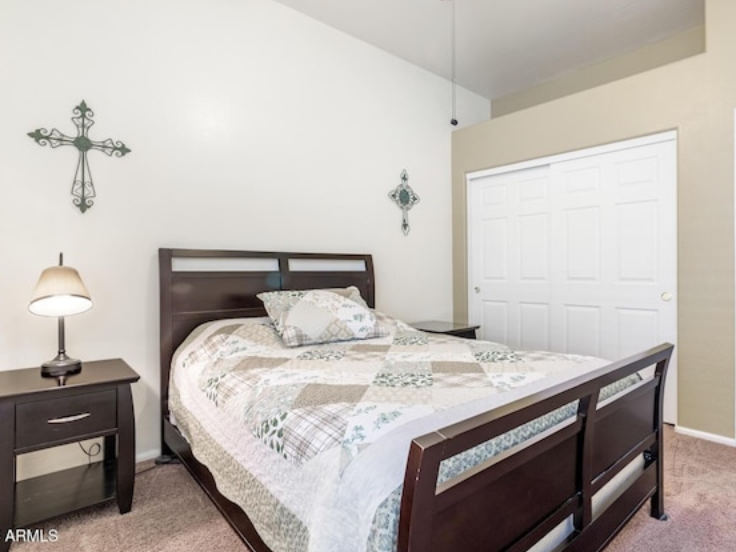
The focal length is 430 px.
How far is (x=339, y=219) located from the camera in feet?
11.2

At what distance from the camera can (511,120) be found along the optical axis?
370 cm

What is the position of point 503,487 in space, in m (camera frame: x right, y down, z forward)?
(0.36, 0.56, 1.12)

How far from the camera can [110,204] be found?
8.10 ft

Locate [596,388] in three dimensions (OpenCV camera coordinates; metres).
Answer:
(0.73, 0.36, 1.34)

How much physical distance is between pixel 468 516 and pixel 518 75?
414 centimetres

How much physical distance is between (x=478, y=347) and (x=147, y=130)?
2.25 meters

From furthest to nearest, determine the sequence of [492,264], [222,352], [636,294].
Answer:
[492,264] → [636,294] → [222,352]

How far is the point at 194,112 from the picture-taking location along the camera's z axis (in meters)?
2.74

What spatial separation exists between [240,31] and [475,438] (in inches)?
117

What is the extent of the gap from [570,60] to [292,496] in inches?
164

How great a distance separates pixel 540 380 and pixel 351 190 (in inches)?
90.9

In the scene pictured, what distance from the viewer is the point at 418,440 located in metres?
0.87

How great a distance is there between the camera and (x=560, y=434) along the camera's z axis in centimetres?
127

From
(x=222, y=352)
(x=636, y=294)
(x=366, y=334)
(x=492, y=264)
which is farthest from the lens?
(x=492, y=264)

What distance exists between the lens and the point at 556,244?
11.4ft

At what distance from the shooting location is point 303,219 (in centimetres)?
320

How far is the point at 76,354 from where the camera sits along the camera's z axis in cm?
238

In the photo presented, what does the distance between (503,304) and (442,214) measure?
3.43 ft

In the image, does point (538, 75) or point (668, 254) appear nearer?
point (668, 254)

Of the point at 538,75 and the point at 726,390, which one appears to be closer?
the point at 726,390

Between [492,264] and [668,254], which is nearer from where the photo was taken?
[668,254]

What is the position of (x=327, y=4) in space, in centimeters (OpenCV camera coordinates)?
(-28, -192, 307)
